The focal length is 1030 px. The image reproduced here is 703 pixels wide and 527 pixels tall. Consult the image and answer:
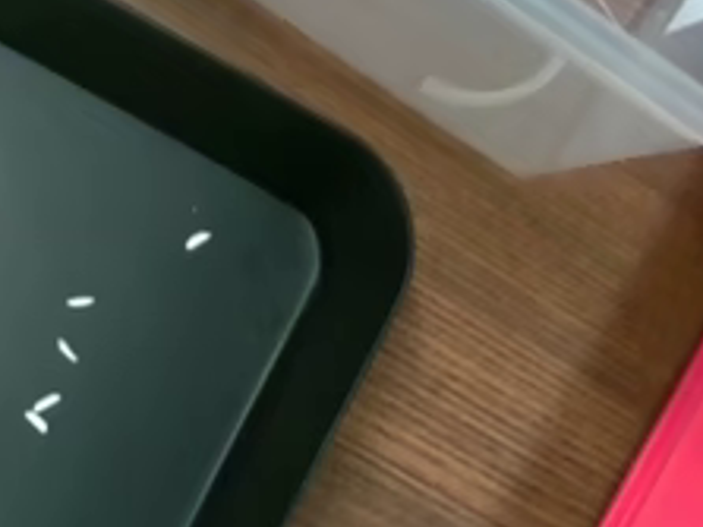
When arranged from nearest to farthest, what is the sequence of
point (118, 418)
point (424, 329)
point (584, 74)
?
point (584, 74), point (118, 418), point (424, 329)

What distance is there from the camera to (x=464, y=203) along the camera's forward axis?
0.875 ft

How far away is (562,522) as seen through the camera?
0.268 metres

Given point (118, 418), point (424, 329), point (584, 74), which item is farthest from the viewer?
point (424, 329)

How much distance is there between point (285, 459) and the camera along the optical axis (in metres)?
0.227

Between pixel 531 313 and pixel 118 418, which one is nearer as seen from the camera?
pixel 118 418

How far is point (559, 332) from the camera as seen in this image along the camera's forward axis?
0.271 meters

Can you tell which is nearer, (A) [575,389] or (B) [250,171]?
(B) [250,171]

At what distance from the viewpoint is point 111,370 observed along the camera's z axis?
237mm

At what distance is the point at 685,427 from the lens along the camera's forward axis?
275 mm

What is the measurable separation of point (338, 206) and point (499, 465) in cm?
8.1

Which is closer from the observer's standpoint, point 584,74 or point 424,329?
point 584,74

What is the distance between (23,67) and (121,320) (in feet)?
0.206

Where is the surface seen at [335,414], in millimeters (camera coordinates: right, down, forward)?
(-4, 32, 212)

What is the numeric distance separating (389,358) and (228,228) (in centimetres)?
5.2

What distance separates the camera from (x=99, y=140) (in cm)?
24.0

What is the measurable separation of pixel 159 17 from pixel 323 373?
0.094 meters

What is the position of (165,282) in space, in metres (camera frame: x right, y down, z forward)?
(-0.045, 0.005, 0.242)

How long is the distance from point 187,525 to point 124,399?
0.034m

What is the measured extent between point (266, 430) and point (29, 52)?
104 millimetres

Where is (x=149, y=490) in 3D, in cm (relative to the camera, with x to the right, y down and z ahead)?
(-4.8, 5.4, 23.8)

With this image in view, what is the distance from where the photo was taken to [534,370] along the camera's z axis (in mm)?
269

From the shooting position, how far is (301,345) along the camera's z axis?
0.809ft
